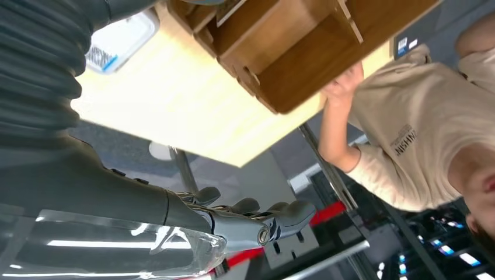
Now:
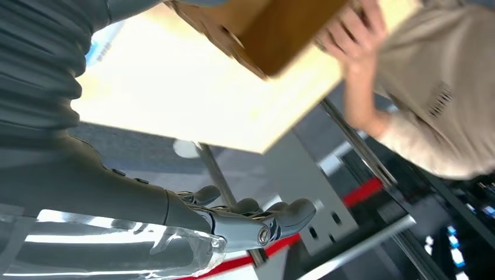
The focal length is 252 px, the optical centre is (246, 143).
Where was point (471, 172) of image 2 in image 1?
[423, 207]
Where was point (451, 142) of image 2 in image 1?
[408, 178]
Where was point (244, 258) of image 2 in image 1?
hidden
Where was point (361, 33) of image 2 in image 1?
[343, 78]
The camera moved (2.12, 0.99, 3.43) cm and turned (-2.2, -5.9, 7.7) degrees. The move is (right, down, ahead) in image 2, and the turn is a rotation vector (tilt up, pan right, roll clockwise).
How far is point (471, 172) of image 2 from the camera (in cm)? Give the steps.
Match in image 1: (423, 207)
Lens distortion: small
With the camera's turn undone = (423, 207) rotated by (2.2, 5.9, -7.7) degrees = (470, 174)
Shift in y = 174 − 172 = 2 px, too small to triangulate
Estimated depth ≈ 61.5 cm
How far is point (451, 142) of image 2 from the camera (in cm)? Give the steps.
Match in image 1: (408, 178)
Lens distortion: small
With the camera's turn undone = (408, 178) rotated by (2.2, 5.9, -7.7) degrees = (450, 145)
Shift in y = 145 − 142 = 3 px, too small to triangulate
Estimated depth ≈ 62.0 cm
